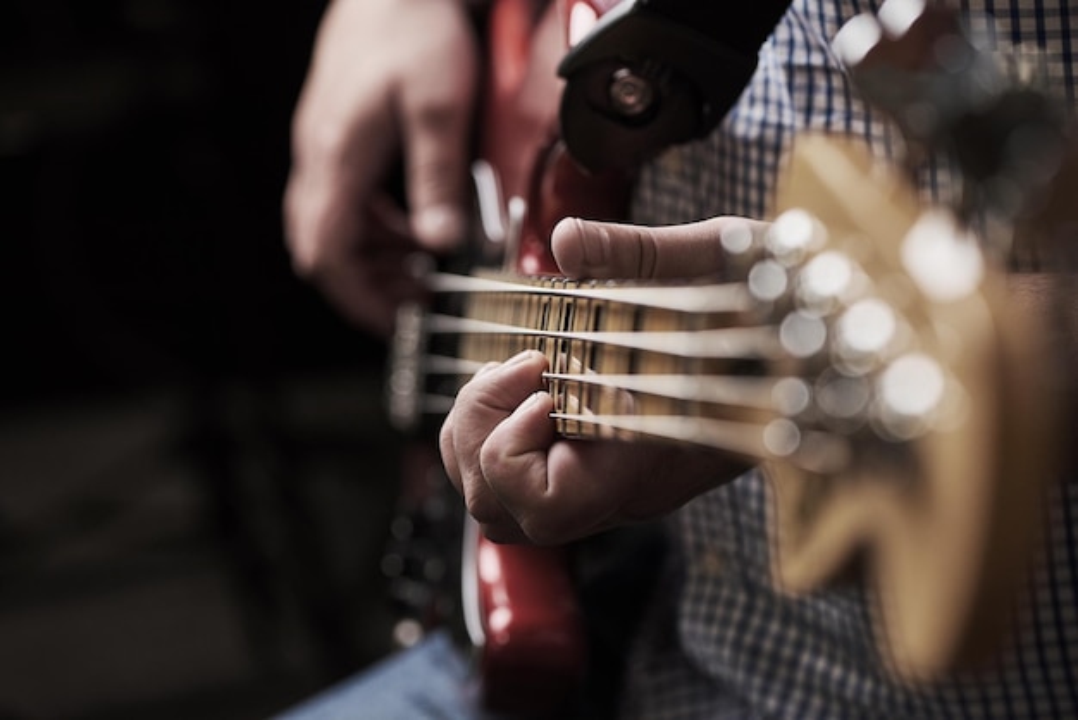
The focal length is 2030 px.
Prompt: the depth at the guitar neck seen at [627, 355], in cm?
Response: 94

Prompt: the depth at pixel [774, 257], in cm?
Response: 86

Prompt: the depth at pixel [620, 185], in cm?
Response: 126

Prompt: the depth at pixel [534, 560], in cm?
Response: 128

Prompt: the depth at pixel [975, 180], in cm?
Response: 83

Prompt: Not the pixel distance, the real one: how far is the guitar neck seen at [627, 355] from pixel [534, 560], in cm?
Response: 37

